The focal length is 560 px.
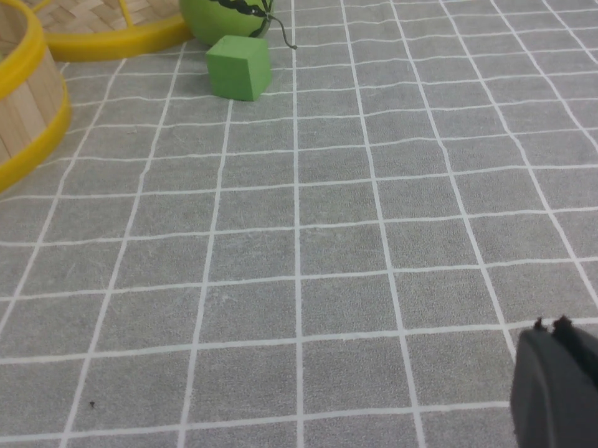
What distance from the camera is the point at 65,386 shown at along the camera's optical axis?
0.26 meters

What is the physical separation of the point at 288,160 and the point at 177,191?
2.93 inches

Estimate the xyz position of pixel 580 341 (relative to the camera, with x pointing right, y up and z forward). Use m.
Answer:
(0.050, -0.021, 0.098)

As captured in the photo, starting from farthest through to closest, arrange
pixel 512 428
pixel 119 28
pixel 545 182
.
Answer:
pixel 119 28, pixel 545 182, pixel 512 428

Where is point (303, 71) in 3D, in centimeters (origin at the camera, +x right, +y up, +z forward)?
(0.4, 12.5, 46.6)

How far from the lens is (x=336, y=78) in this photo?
454 mm

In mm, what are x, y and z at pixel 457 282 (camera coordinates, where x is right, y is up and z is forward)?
(82, -30, 288)

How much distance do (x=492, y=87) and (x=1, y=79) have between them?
0.34 m

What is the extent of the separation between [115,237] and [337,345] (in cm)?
14.9

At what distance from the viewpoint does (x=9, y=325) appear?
0.947ft

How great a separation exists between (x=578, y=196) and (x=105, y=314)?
0.27 metres

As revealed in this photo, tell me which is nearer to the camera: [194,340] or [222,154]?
[194,340]

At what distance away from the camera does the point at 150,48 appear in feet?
1.64

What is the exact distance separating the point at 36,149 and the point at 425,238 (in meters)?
0.26

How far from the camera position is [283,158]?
38.0 centimetres

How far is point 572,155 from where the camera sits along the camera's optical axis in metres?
0.36

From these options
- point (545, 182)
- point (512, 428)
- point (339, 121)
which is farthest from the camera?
point (339, 121)

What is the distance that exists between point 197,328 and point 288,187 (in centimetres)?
11.6

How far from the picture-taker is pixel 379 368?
0.834 ft

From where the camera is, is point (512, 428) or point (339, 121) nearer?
point (512, 428)

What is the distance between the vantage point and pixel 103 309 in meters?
0.29

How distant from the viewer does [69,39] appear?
0.49 meters

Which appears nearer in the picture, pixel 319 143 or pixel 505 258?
pixel 505 258
